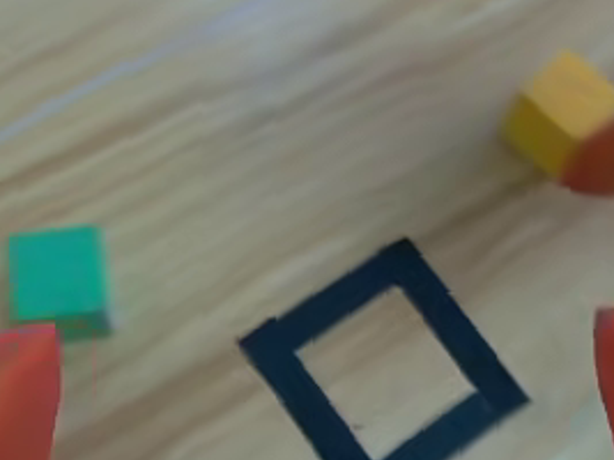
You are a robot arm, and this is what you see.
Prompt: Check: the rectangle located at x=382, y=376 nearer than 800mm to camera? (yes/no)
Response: Yes

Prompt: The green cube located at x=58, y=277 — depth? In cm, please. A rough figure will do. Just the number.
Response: 38

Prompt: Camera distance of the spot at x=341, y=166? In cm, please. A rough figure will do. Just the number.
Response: 47

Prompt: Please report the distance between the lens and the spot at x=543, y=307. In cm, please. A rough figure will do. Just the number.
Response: 45

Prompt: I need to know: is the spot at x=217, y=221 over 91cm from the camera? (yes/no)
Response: No

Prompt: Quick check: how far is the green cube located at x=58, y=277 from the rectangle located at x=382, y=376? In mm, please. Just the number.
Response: 156

